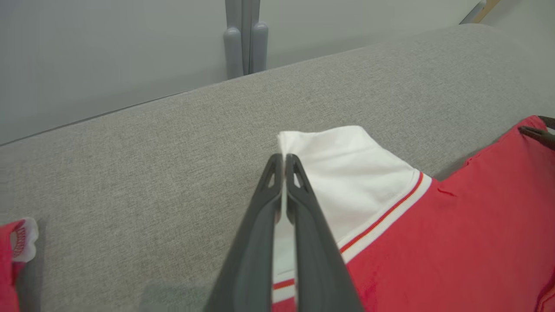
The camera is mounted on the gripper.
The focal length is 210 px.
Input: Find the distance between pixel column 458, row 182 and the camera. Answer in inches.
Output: 7.9 inches
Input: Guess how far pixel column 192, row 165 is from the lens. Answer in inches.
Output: 7.2 inches
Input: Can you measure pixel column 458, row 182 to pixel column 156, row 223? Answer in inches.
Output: 10.8 inches
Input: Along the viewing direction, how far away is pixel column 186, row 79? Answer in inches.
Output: 20.1 inches
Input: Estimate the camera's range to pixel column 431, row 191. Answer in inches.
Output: 7.4 inches
